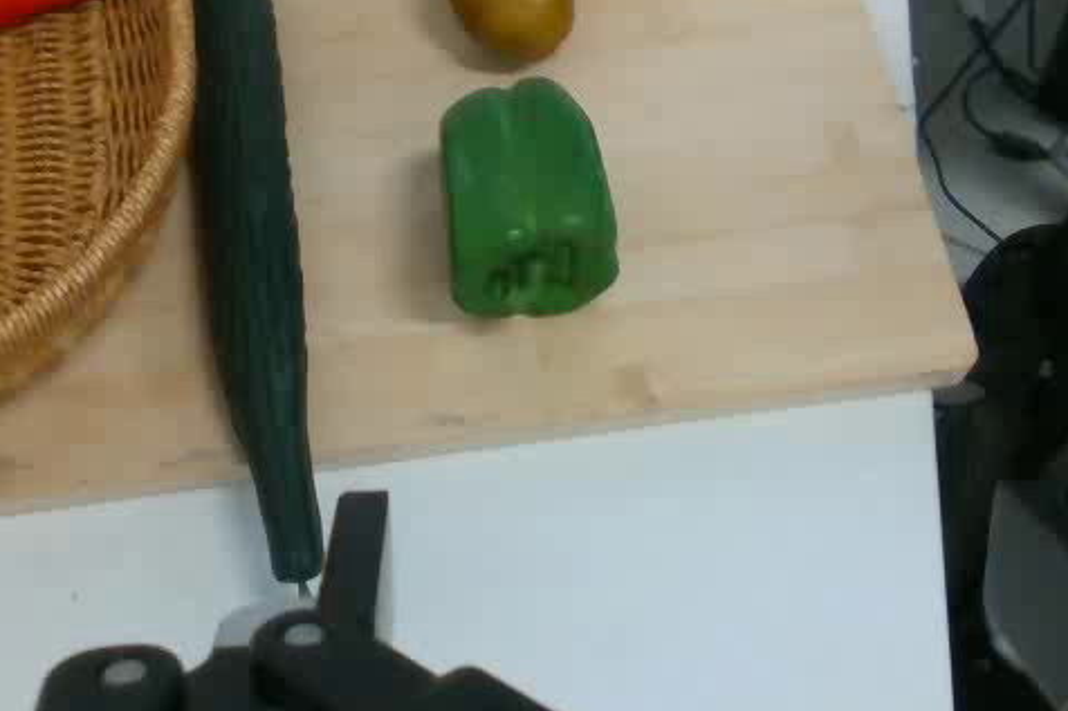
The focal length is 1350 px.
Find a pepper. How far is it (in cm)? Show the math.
Position in the image: (526, 200)
Opposite edges: (519, 80), (538, 315)
Span in pixels = √((538 - 519)² + (315 - 80)²) = 236 px
Physical span ≈ 8.7 cm
Distance = focal length · physical span / span in pixels = 1350 · 8.7 / 236 = 49.8 cm
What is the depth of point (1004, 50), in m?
1.199
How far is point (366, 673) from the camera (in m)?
0.129
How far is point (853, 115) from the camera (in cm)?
55.5
